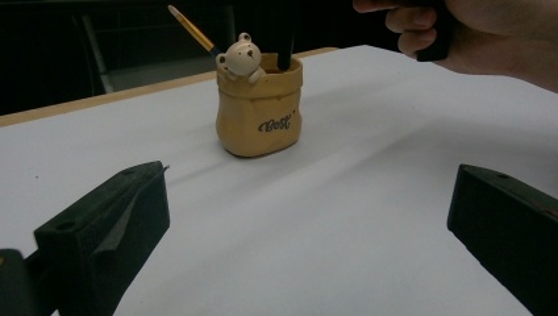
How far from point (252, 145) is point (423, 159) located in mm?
160

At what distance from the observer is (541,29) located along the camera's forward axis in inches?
7.76

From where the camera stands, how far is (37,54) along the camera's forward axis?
1.293 m

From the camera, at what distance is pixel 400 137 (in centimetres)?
30.2

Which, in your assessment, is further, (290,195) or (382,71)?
(382,71)

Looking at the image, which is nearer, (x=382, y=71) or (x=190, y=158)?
(x=190, y=158)

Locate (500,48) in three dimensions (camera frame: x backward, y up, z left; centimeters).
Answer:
(-21.6, 8.4, -16.9)

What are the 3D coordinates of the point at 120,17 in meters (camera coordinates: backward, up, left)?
(-1.447, 0.719, 0.813)

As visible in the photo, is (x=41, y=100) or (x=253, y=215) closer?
(x=253, y=215)

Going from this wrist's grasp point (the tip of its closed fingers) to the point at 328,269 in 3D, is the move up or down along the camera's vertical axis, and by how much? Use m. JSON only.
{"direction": "down", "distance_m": 0.058}

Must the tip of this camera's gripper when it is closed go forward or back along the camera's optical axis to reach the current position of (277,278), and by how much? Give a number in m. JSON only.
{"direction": "forward", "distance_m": 0.051}

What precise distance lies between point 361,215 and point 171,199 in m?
0.144

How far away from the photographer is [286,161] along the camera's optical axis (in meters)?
0.264

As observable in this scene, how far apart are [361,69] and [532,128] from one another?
10.34 inches

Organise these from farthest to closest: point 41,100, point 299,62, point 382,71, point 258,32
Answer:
point 258,32
point 41,100
point 382,71
point 299,62

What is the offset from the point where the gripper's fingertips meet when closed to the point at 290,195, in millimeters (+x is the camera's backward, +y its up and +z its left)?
(-111, -21, 1)

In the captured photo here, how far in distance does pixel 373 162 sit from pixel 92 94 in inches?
67.48

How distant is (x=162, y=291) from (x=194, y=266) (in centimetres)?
2.1

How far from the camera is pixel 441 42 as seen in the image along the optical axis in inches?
9.13

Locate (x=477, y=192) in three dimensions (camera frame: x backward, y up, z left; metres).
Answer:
(-0.078, -0.009, -0.055)

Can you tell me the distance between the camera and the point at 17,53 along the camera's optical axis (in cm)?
120.7

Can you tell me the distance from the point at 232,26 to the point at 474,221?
6.115 ft

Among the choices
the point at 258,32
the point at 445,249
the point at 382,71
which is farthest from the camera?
the point at 258,32

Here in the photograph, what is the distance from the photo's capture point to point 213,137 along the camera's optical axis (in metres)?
0.302

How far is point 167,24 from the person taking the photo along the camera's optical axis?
158.8 cm

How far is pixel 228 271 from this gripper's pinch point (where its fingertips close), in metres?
0.089

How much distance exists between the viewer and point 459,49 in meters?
0.233
